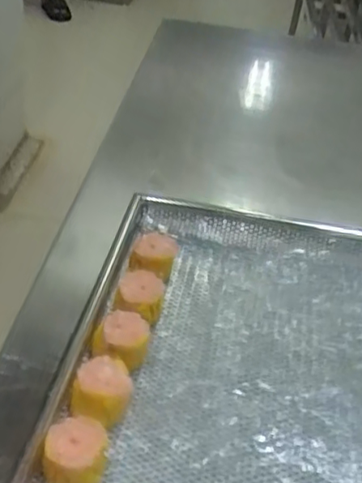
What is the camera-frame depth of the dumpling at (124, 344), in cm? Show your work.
Opposite edges: (94, 331), (146, 353)
Actual size across the line of sight ~ 4.0 cm
Size in pixels = sqrt((146 - 94)**2 + (353 - 331)**2) = 56 px
Focal length ~ 630 px
Distance = focal length * actual size / size in pixels = 630 * 4.0 / 56 = 45.0 cm
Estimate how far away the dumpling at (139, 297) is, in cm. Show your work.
Opposite edges: (118, 283), (162, 303)
Actual size across the line of sight ~ 3.7 cm
Size in pixels = sqrt((162 - 118)**2 + (303 - 283)**2) = 48 px
Distance = focal length * actual size / size in pixels = 630 * 3.7 / 48 = 48.6 cm
